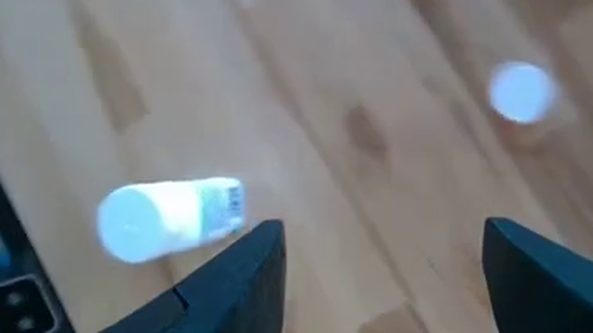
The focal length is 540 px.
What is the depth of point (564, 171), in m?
0.29
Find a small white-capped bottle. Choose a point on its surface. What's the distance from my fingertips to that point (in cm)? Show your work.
Where the fingertips would meet: pixel (392, 241), depth ≈ 10.9 cm
Small white-capped bottle: pixel (520, 93), depth ≈ 30.0 cm
Forward = object depth − fingertip depth = 30.0 − 10.9 = 19.1 cm
Right of the fingertips ≈ 9.0 cm
Down from the fingertips ≈ -5.0 cm
Straight-line distance = √(forward² + right² + down²) = √(19.1² + 9.0² + (-5.0)²) = 21.7 cm
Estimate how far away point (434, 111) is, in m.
0.31
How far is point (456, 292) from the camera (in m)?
0.31
